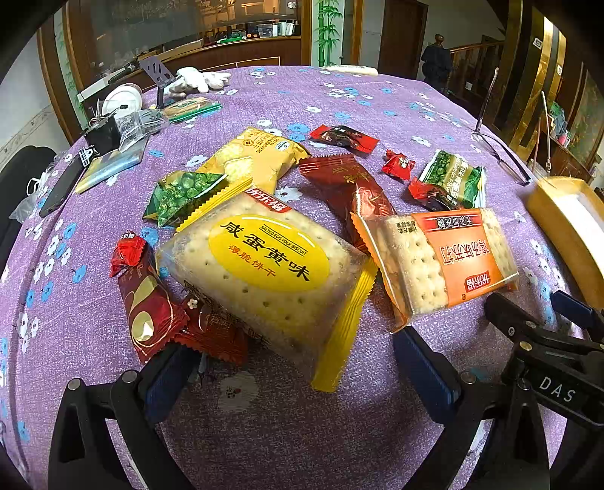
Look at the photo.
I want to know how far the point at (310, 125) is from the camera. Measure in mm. ~236 millimetres
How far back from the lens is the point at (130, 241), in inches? ~4.9 inches
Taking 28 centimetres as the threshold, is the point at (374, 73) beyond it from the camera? yes
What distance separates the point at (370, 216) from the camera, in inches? ~4.9 inches
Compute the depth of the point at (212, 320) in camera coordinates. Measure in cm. ~9.5 centimetres
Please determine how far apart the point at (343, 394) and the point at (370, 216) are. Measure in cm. ~9.5 centimetres
